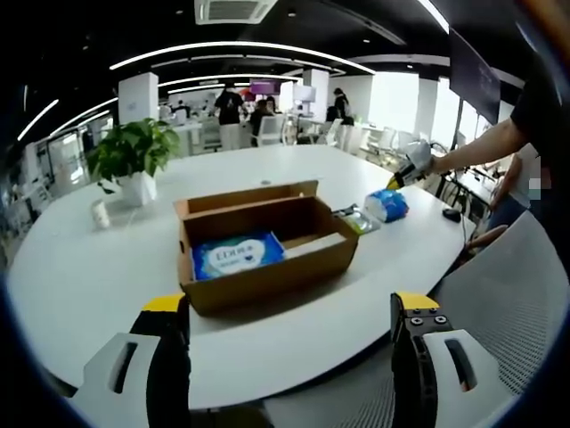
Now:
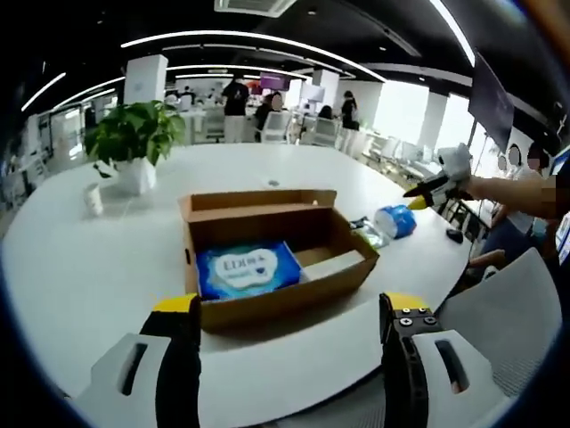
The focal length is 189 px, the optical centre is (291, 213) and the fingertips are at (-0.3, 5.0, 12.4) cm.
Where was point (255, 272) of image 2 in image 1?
[243, 260]
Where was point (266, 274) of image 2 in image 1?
[254, 260]
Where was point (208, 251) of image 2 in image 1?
[203, 245]
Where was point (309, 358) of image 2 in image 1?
[297, 336]
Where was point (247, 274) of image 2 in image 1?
[236, 261]
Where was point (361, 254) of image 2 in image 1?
[342, 235]
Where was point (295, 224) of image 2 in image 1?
[281, 215]
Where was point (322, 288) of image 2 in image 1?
[308, 269]
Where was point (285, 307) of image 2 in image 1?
[271, 285]
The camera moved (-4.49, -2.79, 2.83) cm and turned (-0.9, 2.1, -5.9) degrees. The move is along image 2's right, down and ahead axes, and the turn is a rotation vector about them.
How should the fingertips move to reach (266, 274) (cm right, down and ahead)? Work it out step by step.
In image 1: (254, 260)
Lens distortion: small
With the camera's turn undone = (254, 260) rotated by (0.9, -2.1, 5.9) degrees = (242, 253)
Parallax in x = 242 − 266 = -24 px
Pixels from centre = 242 − 291 = -49 px
Depth = (focal length × move right − pixels from centre × move ahead) / parallax = (189 × (-4.49) − (-49) × 2.83) / (-24) = (-848.61 − (-138.67)) / (-24) = -709.94 / (-24) = 29.6 cm
Right of the camera ≈ -4.0 cm
Down from the camera ≈ 9.9 cm
Offset = (right, down, depth) − fingertips = (-4.0, 9.9, 29.6) − (-0.3, 5.0, 12.4) = (-3.7, 4.9, 17.2) cm
Is that point where the fingertips would close? no
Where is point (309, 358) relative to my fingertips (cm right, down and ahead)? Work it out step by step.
In image 1: (297, 336)
Lens distortion: too large to triangulate
Depth ≈ 20.9 cm
Right of the camera ≈ 2.6 cm
Down from the camera ≈ 20.5 cm
Offset = (right, down, depth) − fingertips = (2.6, 20.5, 20.9) − (-0.3, 5.0, 12.4) = (2.9, 15.5, 8.5) cm
Is that point where the fingertips would close? no
